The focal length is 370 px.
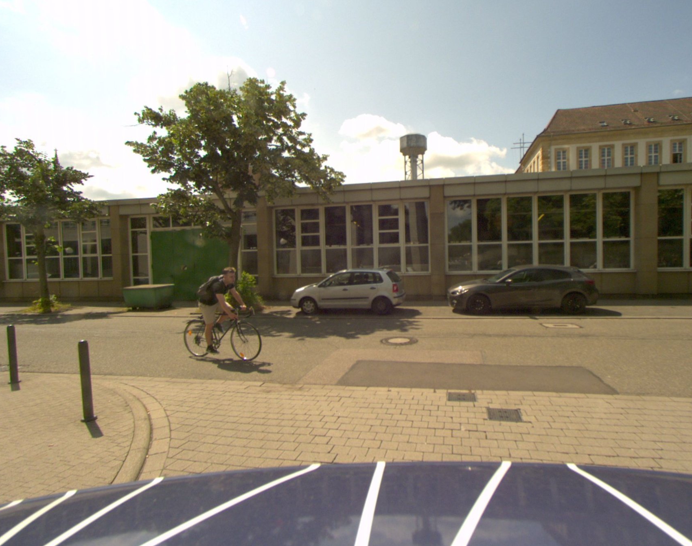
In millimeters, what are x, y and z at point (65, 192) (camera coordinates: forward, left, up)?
(16825, 11532, 3361)

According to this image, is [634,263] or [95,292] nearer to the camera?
[634,263]

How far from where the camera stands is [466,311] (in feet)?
36.7

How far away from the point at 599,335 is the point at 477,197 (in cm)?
714

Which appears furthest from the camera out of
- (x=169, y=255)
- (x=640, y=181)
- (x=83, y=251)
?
(x=83, y=251)

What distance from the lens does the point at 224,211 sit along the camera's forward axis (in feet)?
56.6

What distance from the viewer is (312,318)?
12308 millimetres

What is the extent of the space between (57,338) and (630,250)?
18.4 m

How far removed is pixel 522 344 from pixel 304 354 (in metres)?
4.84

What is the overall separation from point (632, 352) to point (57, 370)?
35.8 feet

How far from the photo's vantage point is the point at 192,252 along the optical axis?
60.5 feet

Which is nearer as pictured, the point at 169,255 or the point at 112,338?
the point at 112,338

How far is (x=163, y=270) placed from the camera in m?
18.9

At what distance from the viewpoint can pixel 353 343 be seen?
832 centimetres

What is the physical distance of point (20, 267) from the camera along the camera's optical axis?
866 inches

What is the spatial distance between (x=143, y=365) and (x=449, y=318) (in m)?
8.40

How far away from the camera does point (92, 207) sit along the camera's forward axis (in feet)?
55.8

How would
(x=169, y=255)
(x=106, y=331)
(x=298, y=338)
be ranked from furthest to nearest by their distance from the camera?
(x=169, y=255) → (x=106, y=331) → (x=298, y=338)

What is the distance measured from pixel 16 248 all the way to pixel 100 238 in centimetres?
679

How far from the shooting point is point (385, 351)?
782 centimetres

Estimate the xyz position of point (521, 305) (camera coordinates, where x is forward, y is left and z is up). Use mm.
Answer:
(10399, -5225, -948)

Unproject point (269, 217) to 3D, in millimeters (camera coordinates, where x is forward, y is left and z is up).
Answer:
(16844, 3241, 2453)
